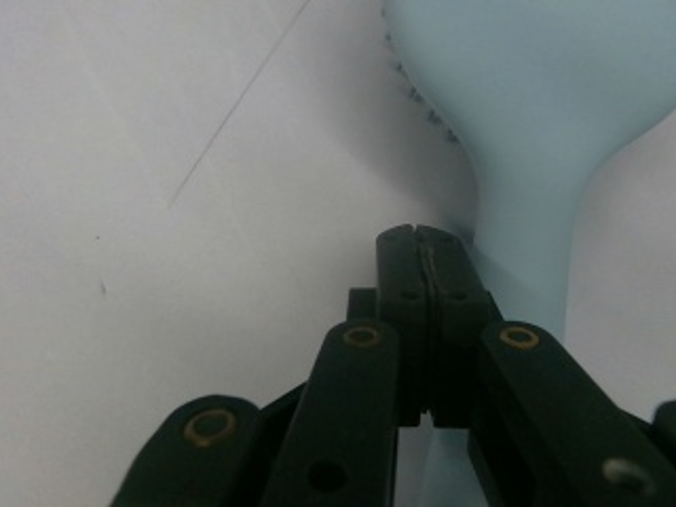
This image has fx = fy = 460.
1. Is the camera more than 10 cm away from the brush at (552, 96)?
Nope
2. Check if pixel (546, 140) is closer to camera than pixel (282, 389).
Yep
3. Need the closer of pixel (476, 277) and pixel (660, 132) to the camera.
Pixel (476, 277)
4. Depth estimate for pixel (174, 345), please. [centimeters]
~12.6 cm
